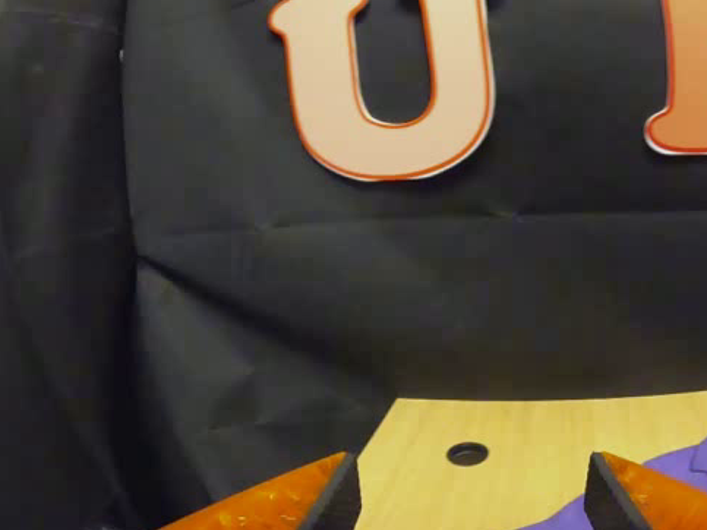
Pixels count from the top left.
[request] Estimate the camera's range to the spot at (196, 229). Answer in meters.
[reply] The distance between the lens and the spot at (196, 229) is 0.769 m.
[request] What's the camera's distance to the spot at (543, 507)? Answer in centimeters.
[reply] From the viewpoint of this photo, the spot at (543, 507) is 43.9 cm away.
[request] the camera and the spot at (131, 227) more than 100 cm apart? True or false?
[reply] false
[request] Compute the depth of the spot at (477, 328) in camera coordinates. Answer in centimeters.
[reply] The z-distance from the camera to the spot at (477, 328) is 64.7 cm.
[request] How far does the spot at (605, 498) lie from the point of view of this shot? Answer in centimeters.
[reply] The camera sees the spot at (605, 498) at a depth of 11.0 cm.
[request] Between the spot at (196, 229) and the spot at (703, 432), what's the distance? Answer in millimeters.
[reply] The spot at (196, 229) and the spot at (703, 432) sit about 859 mm from each other.
